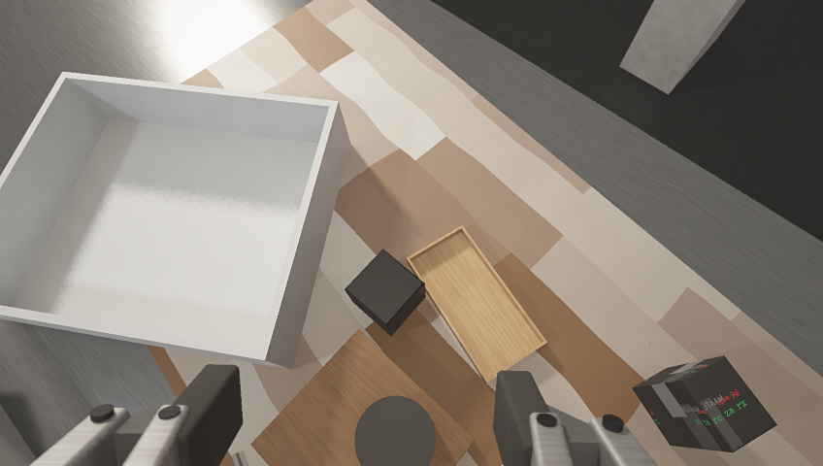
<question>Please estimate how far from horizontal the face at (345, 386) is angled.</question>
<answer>Approximately 0°.</answer>
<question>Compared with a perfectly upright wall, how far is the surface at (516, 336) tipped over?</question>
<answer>Approximately 90°.</answer>
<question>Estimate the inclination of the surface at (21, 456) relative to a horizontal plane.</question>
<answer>Approximately 90°.</answer>
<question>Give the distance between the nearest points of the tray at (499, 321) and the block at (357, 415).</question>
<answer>Approximately 3 centimetres.</answer>
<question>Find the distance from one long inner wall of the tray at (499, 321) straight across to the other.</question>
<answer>Approximately 5 centimetres.</answer>
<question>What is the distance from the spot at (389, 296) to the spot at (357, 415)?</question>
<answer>Approximately 8 centimetres.</answer>
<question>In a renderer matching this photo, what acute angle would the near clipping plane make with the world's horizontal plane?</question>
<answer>Approximately 23°.</answer>
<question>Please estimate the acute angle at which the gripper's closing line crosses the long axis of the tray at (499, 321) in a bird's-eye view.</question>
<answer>Approximately 57°.</answer>
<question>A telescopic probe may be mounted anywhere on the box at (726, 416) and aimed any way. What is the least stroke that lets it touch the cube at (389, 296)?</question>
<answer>Approximately 16 centimetres.</answer>
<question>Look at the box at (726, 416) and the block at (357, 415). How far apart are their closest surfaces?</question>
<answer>Approximately 12 centimetres.</answer>
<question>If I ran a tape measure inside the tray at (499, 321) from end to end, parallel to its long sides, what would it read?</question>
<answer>Approximately 10 centimetres.</answer>
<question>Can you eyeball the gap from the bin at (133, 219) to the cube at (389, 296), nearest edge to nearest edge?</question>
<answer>Approximately 3 centimetres.</answer>
